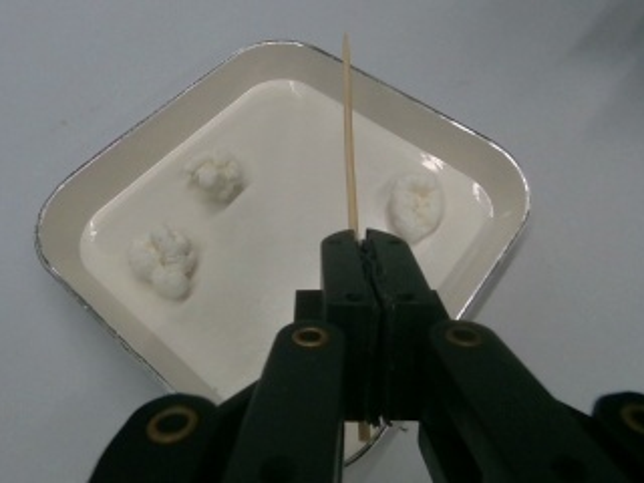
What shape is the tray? Square with rounded corners
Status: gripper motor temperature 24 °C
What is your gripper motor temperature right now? My gripper motor temperature is 24 °C.
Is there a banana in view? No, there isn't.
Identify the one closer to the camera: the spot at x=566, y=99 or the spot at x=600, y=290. spot at x=600, y=290
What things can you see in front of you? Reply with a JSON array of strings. ["tray", "wooden skewer", "white popcorn-like pieces", "black gripper"]
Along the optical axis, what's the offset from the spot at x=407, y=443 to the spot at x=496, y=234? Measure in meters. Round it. 0.03
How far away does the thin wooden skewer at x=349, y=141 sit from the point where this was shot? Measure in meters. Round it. 0.20
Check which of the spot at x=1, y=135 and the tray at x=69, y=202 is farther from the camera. spot at x=1, y=135
